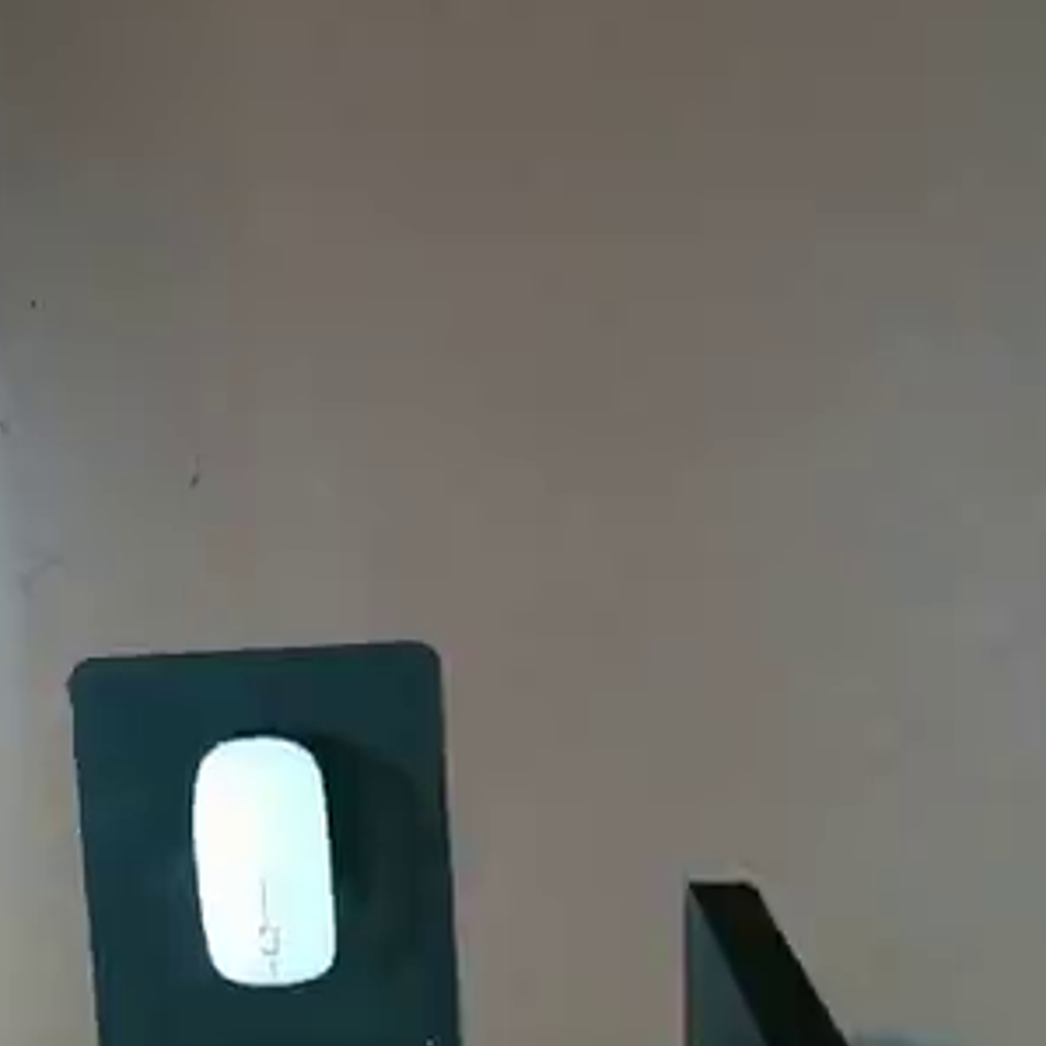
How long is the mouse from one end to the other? 10.8 centimetres
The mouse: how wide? 5.9 centimetres
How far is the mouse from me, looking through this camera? 58.0 centimetres
